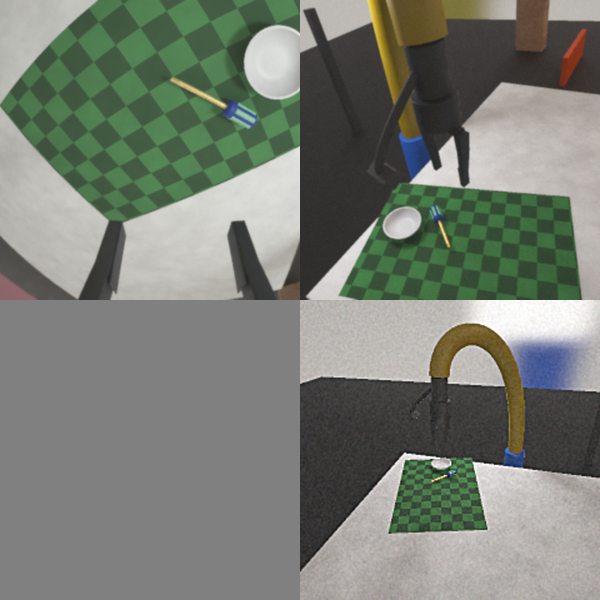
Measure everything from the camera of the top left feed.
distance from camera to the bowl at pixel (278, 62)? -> Approx. 231 mm
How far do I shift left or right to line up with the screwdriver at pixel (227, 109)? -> 62 mm right
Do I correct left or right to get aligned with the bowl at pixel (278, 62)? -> Right
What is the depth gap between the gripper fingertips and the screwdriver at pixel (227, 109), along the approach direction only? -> Approx. 158 mm
